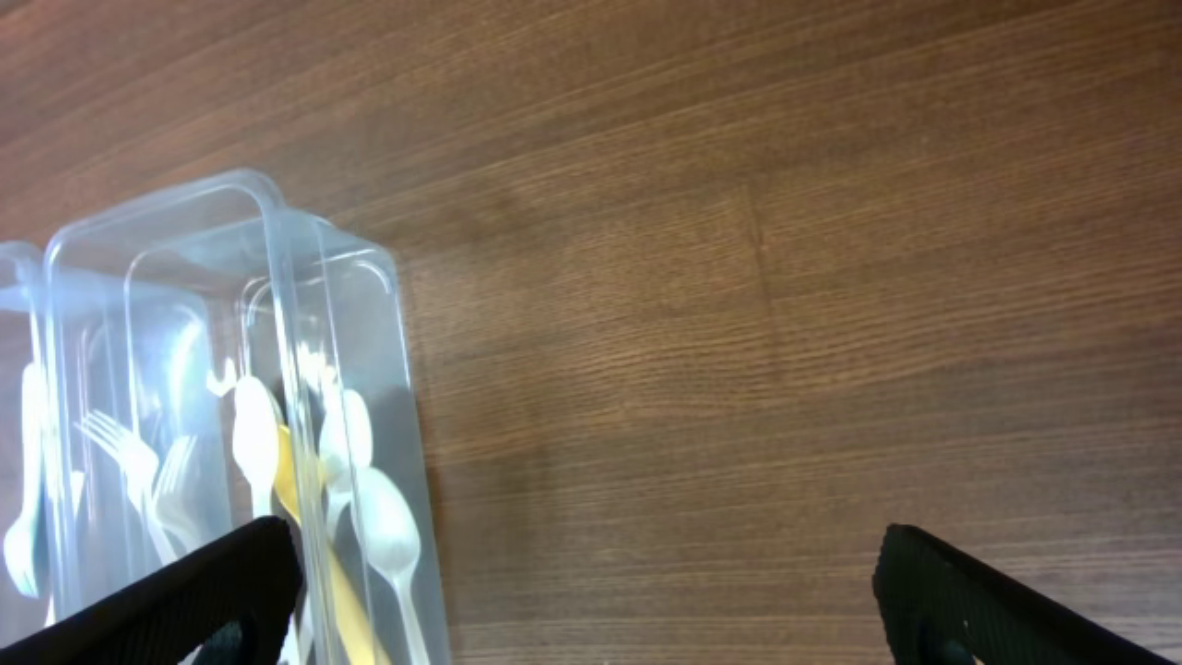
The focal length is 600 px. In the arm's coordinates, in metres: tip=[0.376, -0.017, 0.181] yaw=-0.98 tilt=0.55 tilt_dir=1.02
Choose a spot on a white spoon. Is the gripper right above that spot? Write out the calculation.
White spoon: pixel (383, 525)
Spot straight below the gripper: (689, 430)
Error right in the image: about -0.155 m
Error up in the image: about -0.053 m
Image right, in the arm's axes = (cos(yaw), sin(yaw)) = (cos(-0.98), sin(-0.98)) = (0.557, -0.830)
Image up, in the arm's axes = (-sin(yaw), cos(yaw)) = (0.830, 0.557)
Move = error right * image right + error up * image up = -0.155 * (0.557, -0.830) + (-0.053) * (0.830, 0.557) = (-0.130, 0.099) m
Goal = tip + move = (0.376, -0.017) + (-0.130, 0.099) = (0.246, 0.082) m
Distance to move = sqrt((-0.130)^2 + 0.099^2) = 0.163 m
Lined up (within 0.02 m)? 0.163 >= 0.02, so no
